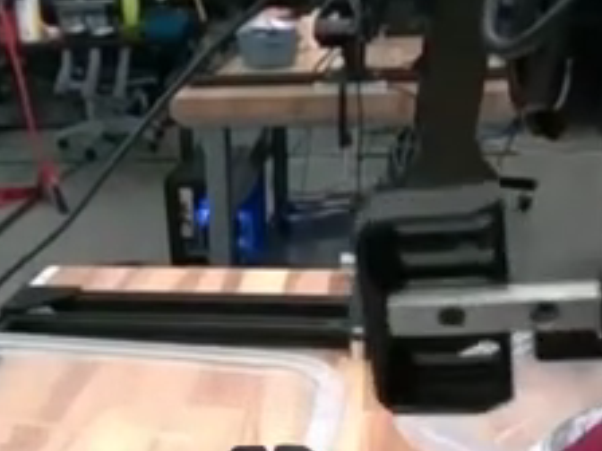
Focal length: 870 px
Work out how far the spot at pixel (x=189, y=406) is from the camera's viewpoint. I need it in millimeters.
Approx. 417mm.

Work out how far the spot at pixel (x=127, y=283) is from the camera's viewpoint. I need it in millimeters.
Approx. 887mm.

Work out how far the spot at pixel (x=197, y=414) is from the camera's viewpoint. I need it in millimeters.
Approx. 420mm.

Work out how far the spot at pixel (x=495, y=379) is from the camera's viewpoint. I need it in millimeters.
Approx. 232mm.

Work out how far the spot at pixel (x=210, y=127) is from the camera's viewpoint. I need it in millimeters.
Approx. 2264mm.

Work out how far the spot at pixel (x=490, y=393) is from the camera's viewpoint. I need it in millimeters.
Approx. 232mm.

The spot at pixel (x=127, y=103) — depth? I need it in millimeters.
Approx. 4877mm.

